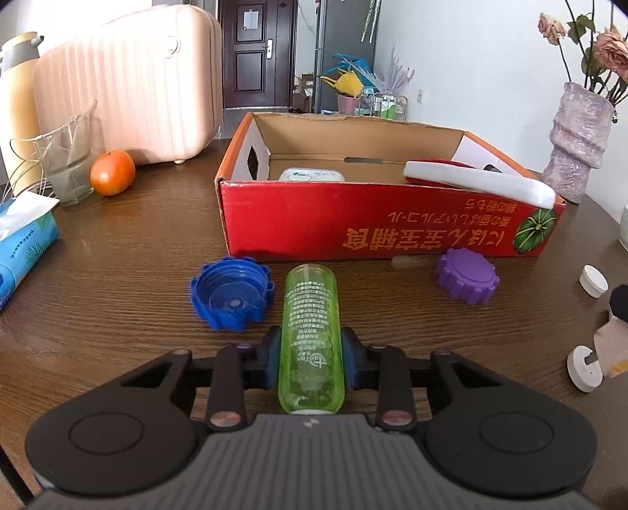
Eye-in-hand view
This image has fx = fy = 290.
Give me the range from the camera to the purple lid at x=466, y=276. Tell me briefly. -> It's roughly 20.0 centimeters from the lens.
How far from the camera would you say the green translucent bottle at x=310, y=337 is? Tell me briefly. -> Somewhere near 12.9 centimeters.
What's the distance to the red cardboard box at x=298, y=232 from the camera position? Tell me briefly. -> Close to 20.5 centimeters.
Depth reading at the blue lid at x=232, y=292? Tell me briefly. -> 18.6 centimeters from the camera.
When you look at this picture and think about how far things are from the camera, which would you say is nearer, point x=77, y=330 or the pink suitcase at x=130, y=86? Tell me briefly. -> Point x=77, y=330 is nearer the lens.
Which one is closer up, point x=527, y=272 or point x=69, y=298? Tell me briefly. -> point x=69, y=298
Calculate the distance from the pink suitcase at x=130, y=86 to point x=429, y=22. Tell me briefly. -> Roughly 177.6 centimeters.
